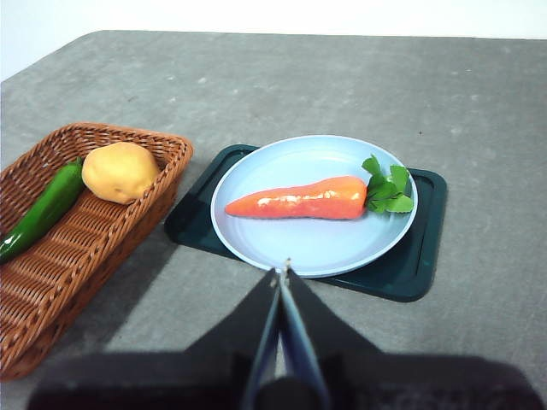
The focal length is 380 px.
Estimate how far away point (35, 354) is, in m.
0.299
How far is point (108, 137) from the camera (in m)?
0.450
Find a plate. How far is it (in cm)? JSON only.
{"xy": [323, 248], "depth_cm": 35.2}
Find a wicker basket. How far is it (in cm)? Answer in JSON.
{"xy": [69, 272], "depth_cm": 29.6}
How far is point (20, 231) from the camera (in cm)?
37.6
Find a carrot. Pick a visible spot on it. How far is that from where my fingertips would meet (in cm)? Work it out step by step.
Where the fingertips would meet: at (283, 296), depth ≈ 12.3 cm
Carrot: at (331, 198), depth ≈ 35.2 cm
Forward = object depth - fingertip depth = 35.2 - 12.3 = 22.9 cm
Right of the fingertips ≈ 4.6 cm
Down from the fingertips ≈ -3.4 cm
Straight-line distance = √(forward² + right² + down²) = √(22.9² + 4.6² + (-3.4)²) = 23.6 cm
